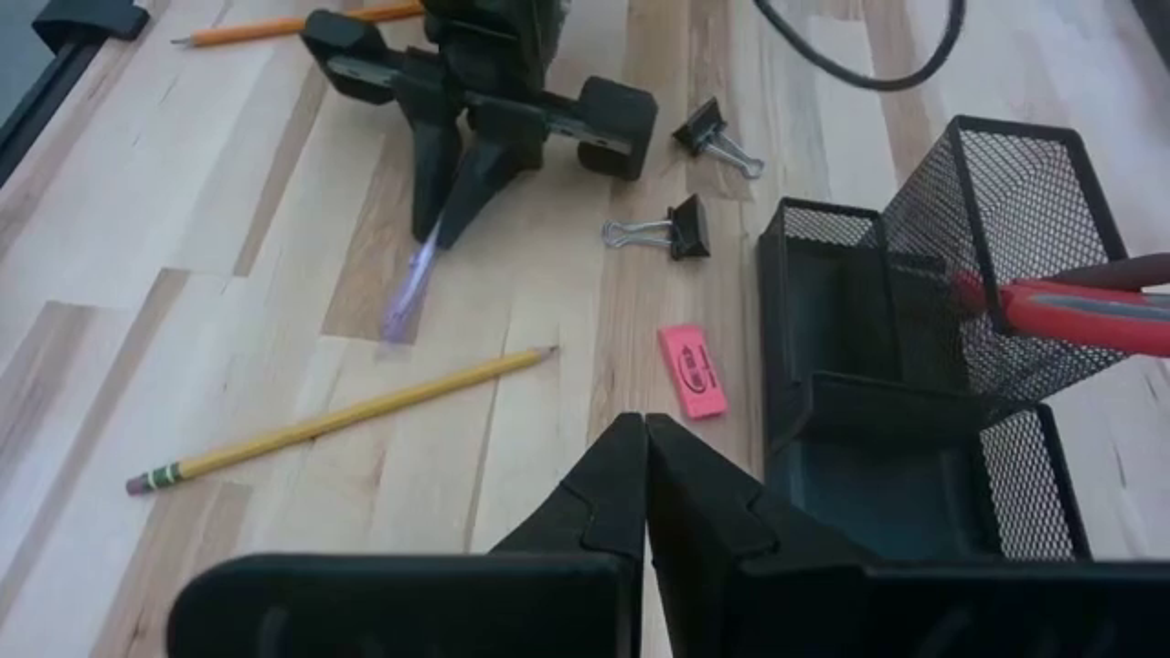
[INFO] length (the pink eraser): 0.047 metres.
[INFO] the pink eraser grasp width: 0.022 metres.
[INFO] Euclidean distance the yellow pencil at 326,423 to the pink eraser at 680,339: 0.170 metres.
